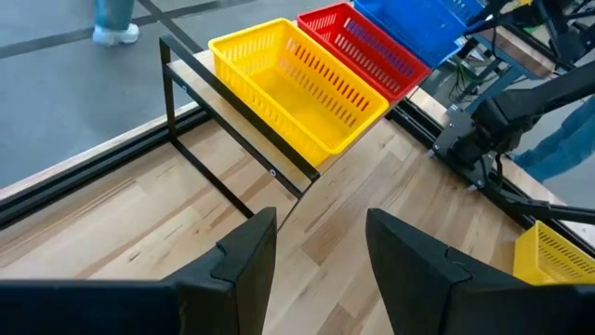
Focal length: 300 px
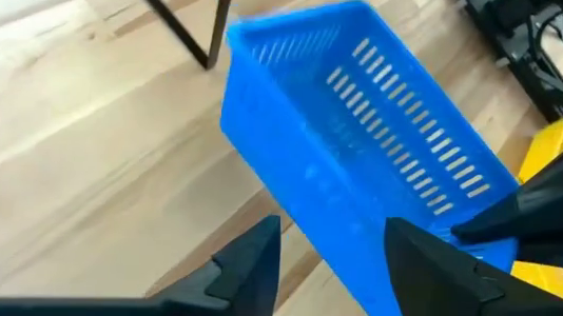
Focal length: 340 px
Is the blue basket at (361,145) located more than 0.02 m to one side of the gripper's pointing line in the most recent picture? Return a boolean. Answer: true
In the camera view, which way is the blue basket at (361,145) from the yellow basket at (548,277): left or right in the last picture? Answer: left
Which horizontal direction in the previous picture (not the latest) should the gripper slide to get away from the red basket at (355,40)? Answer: left
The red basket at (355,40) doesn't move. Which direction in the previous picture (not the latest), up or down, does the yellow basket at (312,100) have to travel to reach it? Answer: up
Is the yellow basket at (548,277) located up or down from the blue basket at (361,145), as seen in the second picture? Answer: down
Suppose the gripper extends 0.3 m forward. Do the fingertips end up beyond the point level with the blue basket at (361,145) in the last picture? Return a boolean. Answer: true
